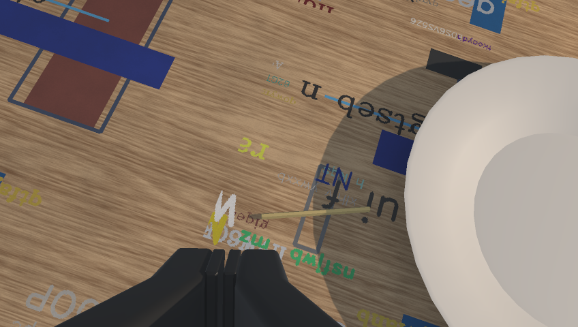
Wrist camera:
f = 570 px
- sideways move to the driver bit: Right 0.035 m
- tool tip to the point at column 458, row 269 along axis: 0.218 m
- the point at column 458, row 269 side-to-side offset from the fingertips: Right 0.122 m
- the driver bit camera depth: 0.365 m
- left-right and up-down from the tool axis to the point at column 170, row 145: Left 0.060 m, then up 0.004 m
